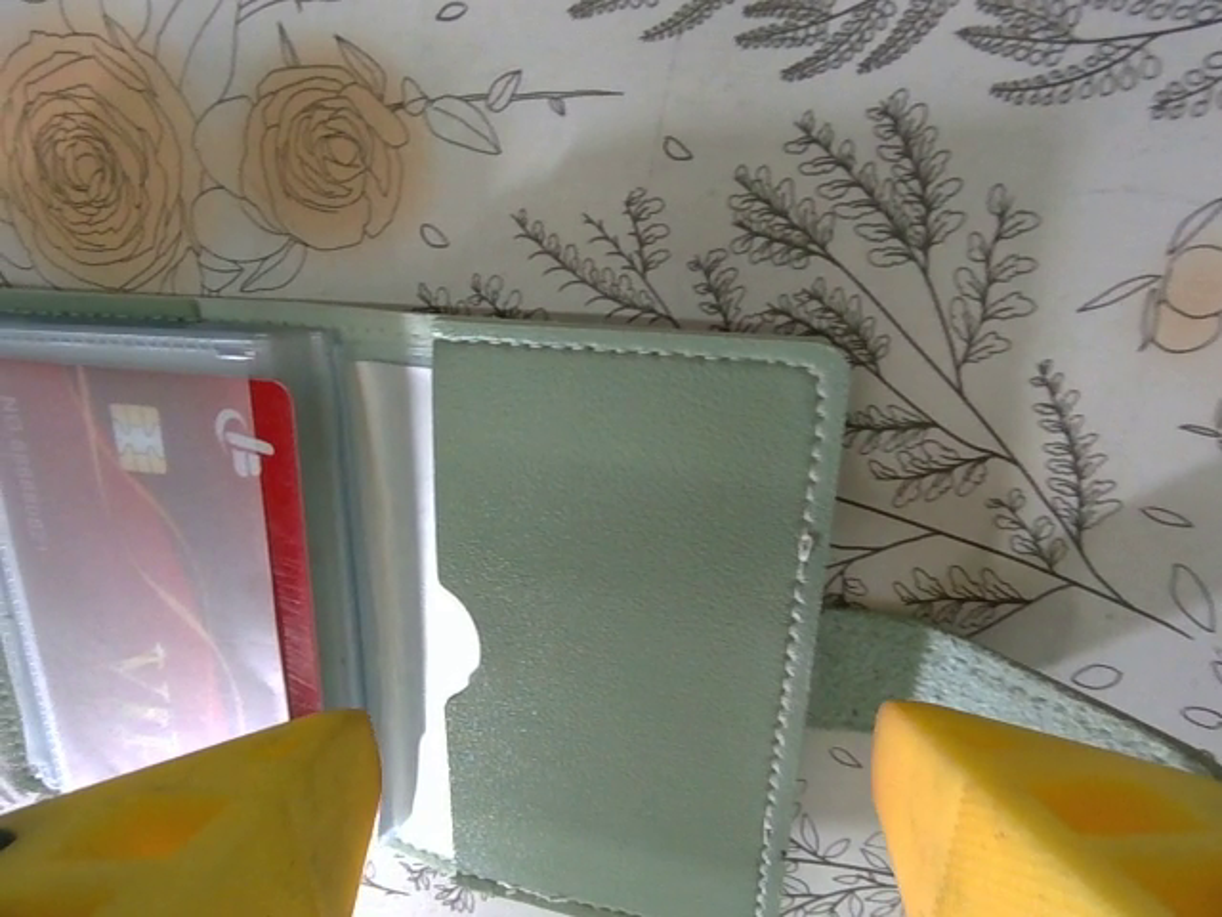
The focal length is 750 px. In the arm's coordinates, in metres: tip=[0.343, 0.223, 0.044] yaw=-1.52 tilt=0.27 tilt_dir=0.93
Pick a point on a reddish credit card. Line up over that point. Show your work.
Reddish credit card: pixel (159, 616)
Where the gripper would land: (652, 658)
Offset right in the picture ≈ -0.086 m
Offset up in the picture ≈ 0.000 m
Picture right, in the arm's axes = (cos(yaw), sin(yaw)) = (cos(-1.52), sin(-1.52)) = (0.051, -0.999)
Picture up, in the arm's axes = (-sin(yaw), cos(yaw)) = (0.999, 0.051)
Move = offset right × picture right + offset up × picture up = -0.086 × (0.051, -0.999) + 0.000 × (0.999, 0.051) = (-0.004, 0.086) m
Goal = tip + move = (0.343, 0.223) + (-0.004, 0.086) = (0.339, 0.309) m
Distance to move = √((-0.004)² + 0.086²) = 0.086 m
Lined up already (within 0.02 m)? 0.086 ≥ 0.02, so no
